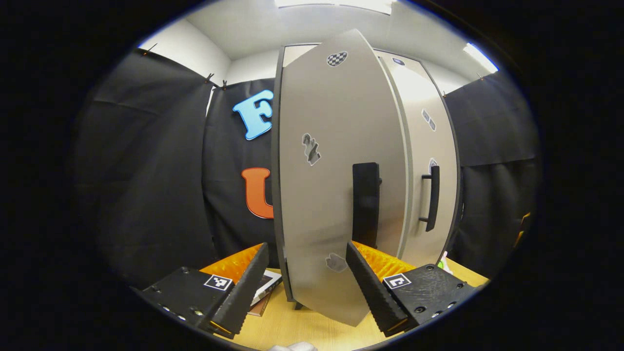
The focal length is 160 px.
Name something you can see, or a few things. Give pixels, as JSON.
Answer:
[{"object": "black handle", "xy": [365, 204]}, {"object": "wooden table", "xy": [302, 326]}]

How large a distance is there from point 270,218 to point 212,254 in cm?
48.3

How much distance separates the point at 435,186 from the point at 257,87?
104.6 centimetres

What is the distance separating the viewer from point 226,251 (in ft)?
2.658

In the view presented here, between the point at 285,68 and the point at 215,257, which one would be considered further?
the point at 215,257

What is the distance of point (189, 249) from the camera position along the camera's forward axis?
556mm

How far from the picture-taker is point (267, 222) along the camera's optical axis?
822 millimetres

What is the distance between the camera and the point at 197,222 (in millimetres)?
656

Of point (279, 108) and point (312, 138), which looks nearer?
point (312, 138)

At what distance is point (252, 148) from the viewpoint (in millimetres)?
823

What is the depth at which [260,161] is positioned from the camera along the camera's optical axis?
829 millimetres

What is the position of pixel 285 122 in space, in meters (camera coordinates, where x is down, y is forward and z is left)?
(-0.127, 0.295, 0.050)

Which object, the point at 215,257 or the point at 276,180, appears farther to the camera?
the point at 215,257

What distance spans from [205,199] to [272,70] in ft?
3.433

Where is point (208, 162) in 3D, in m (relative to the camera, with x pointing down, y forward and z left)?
(-0.103, 0.784, 0.606)

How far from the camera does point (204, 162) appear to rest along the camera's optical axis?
778mm

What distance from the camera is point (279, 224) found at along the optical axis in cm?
31.7

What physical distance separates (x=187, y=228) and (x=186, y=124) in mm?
624
